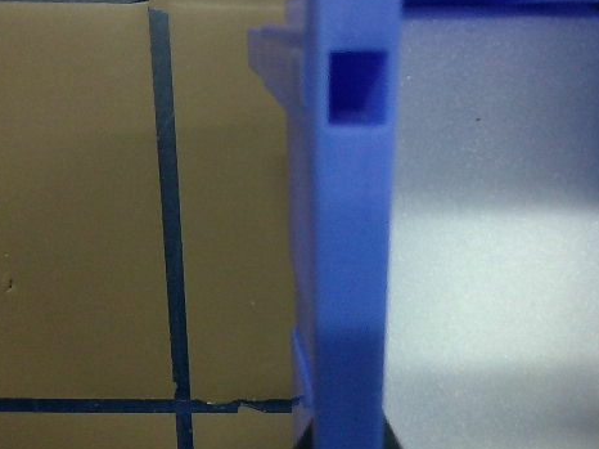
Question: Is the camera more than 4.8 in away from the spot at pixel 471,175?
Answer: Yes.

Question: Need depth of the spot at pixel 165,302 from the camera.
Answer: Approximately 13.7 in.

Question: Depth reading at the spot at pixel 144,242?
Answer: Approximately 13.2 in.

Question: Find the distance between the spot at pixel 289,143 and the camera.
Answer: Approximately 12.6 in.

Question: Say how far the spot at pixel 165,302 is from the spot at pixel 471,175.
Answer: Approximately 7.8 in.

